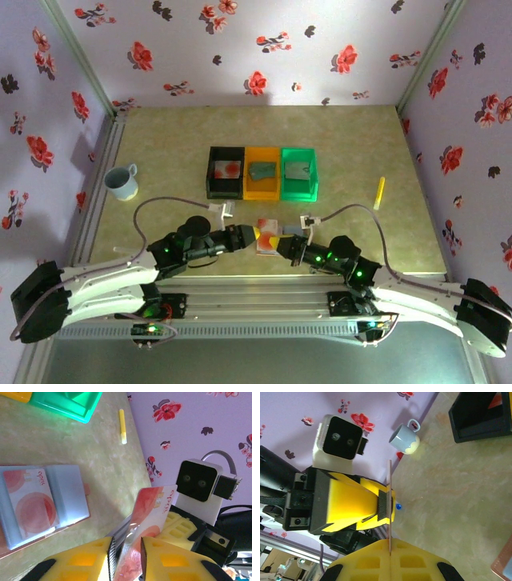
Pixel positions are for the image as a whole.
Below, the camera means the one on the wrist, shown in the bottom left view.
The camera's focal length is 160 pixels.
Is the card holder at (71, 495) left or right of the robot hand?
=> Left
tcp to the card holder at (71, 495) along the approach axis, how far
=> Approximately 14.3 centimeters
